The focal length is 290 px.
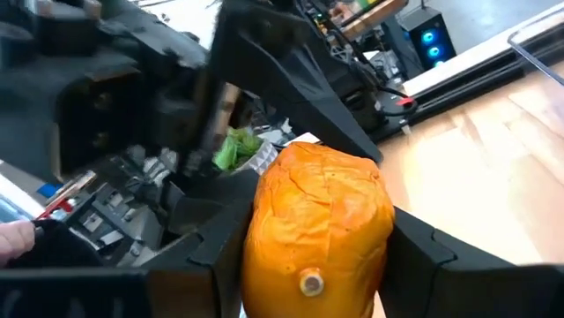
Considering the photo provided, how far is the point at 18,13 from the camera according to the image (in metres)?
0.109

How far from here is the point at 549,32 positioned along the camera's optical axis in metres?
0.441

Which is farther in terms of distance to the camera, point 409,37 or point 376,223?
point 409,37

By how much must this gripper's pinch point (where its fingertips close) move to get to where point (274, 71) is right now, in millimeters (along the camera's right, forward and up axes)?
(-13, 19, 57)

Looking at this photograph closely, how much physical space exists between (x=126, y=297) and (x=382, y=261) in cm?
6.7

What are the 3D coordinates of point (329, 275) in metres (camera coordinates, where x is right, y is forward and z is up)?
(0.012, 0.073, -0.030)

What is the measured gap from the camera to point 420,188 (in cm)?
38.1

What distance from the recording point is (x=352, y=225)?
0.075 meters

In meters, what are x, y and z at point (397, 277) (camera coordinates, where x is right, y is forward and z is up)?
(0.031, 0.077, -0.033)

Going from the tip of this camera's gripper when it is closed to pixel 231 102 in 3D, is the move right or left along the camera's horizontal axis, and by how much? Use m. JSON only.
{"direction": "left", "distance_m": 0.035}

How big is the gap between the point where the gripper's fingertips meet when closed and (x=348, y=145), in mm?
40

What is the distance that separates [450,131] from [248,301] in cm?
45.2

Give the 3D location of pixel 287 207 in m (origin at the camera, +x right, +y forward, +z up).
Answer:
(0.002, 0.080, -0.014)

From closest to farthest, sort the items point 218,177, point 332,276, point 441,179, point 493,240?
1. point 332,276
2. point 218,177
3. point 493,240
4. point 441,179

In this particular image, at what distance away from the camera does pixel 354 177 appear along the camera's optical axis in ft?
0.284

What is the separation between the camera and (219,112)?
5.56 inches

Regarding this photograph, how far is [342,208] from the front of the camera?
0.078 m

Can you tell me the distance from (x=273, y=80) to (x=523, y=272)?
110 mm

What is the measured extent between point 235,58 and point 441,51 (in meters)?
2.363

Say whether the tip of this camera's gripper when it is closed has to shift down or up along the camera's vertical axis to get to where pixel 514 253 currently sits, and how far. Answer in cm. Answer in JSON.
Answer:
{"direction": "down", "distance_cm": 6.9}

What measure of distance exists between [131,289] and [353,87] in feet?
1.581

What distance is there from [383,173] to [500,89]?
220 mm

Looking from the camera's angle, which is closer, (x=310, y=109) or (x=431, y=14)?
(x=310, y=109)

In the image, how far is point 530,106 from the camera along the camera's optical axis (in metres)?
0.375

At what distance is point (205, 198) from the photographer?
0.162 meters

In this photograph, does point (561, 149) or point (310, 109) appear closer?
point (310, 109)

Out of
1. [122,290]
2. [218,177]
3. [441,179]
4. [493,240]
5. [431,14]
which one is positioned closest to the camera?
[122,290]
